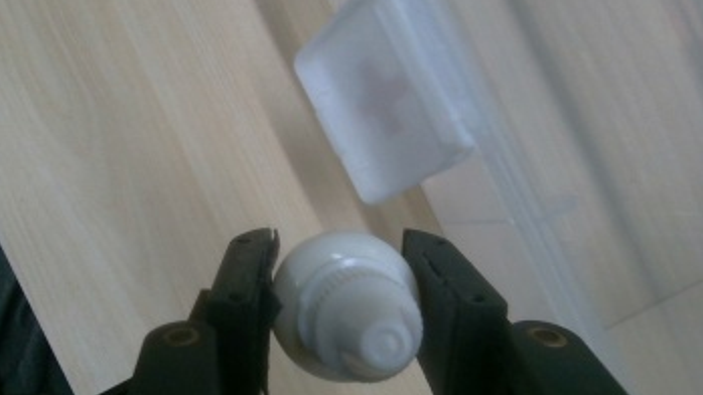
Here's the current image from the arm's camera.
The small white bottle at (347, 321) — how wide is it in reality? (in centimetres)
The small white bottle at (347, 321): about 2.6 centimetres.
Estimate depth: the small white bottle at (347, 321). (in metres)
0.075 metres, roughly.
